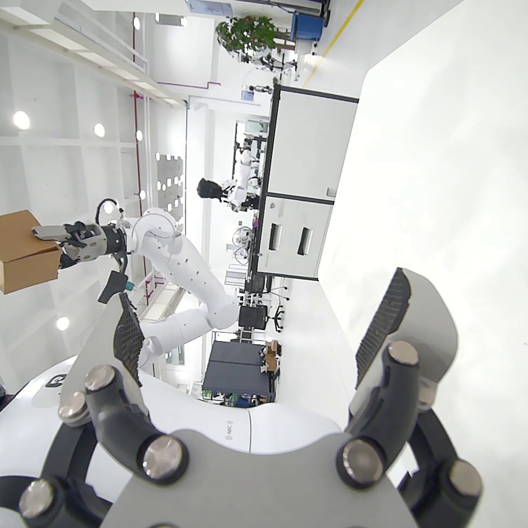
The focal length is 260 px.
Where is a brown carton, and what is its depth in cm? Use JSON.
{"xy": [14, 258], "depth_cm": 35.7}
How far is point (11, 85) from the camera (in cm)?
320.4
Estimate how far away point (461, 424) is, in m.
0.26
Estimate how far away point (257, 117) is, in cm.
633.7
